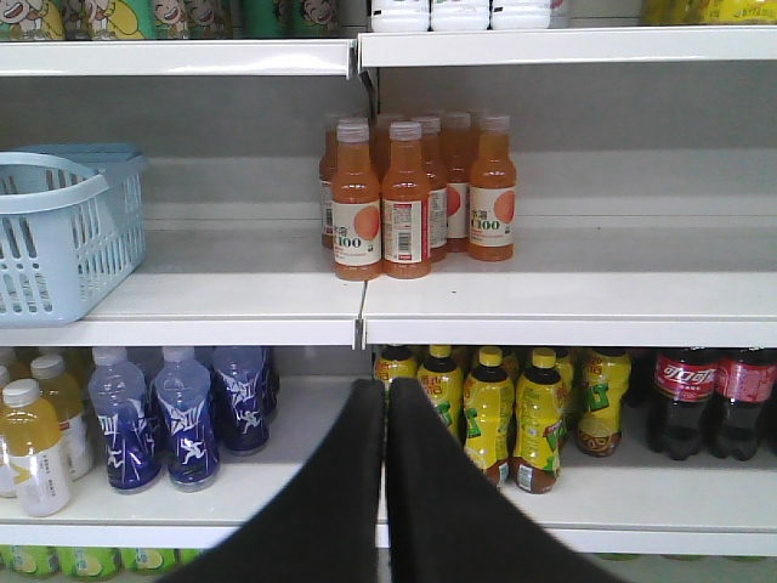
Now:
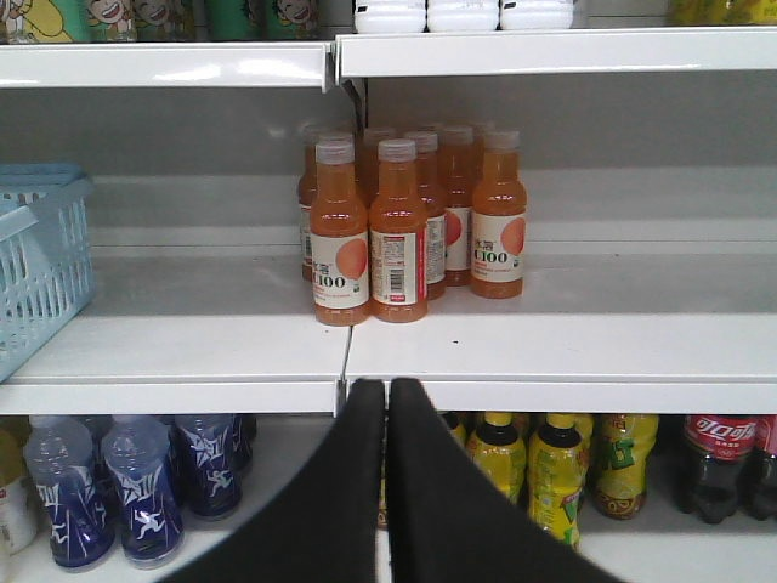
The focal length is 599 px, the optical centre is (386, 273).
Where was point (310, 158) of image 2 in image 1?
[330, 140]
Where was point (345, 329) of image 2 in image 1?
[361, 283]
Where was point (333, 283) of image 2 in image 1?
[350, 243]
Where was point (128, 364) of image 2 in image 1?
[182, 307]
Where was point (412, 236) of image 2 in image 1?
[417, 203]
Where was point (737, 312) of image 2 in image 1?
[696, 271]
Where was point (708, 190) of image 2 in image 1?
[679, 170]
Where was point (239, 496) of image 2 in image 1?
[267, 435]
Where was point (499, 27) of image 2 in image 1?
[490, 27]
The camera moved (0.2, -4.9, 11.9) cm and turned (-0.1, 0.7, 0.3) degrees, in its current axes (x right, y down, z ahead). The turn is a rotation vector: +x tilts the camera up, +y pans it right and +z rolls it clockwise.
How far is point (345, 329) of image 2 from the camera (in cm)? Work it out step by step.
Match in image 1: (361, 283)
Lens distortion: small
Corrected for the turn = (361, 283) rotated by (0.1, -0.7, -0.3) degrees = (354, 282)
Parallax in y = 282 - 329 = -47 px
Pixels from centre = 282 - 273 = 9 px
Depth = (focal length * move down - pixels from centre * move ahead) / parallax = (599 * (-4.9) - 9 * 11.9) / (-47) = (-2935.1 - 107.1) / (-47) = -3042.2 / (-47) = 64.7 cm
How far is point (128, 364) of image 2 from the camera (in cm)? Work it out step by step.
Match in image 1: (182, 307)
Lens distortion: small
Corrected for the turn = (182, 307) rotated by (0.1, -0.7, -0.3) degrees = (174, 307)
Parallax in y = 307 - 364 = -57 px
Pixels from centre = 307 - 273 = 34 px
Depth = (focal length * move down - pixels from centre * move ahead) / parallax = (599 * (-4.9) - 34 * 11.9) / (-57) = (-2935.1 - 404.6) / (-57) = -3339.7 / (-57) = 58.6 cm
